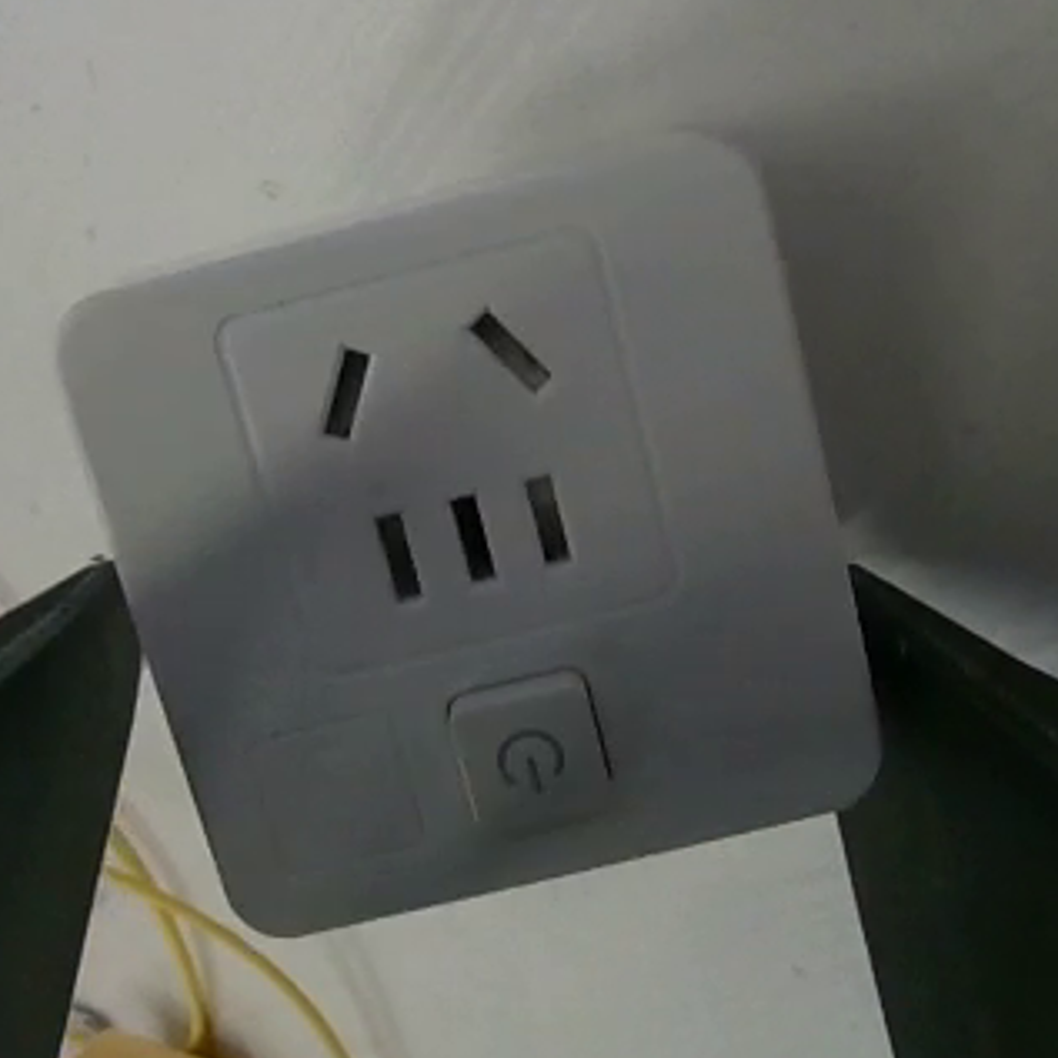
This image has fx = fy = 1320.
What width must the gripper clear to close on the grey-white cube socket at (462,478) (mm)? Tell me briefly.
58 mm or so.

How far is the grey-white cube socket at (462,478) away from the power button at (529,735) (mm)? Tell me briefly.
That's roughly 23 mm.

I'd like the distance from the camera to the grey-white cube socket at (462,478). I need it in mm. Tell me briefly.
I'd estimate 107 mm.

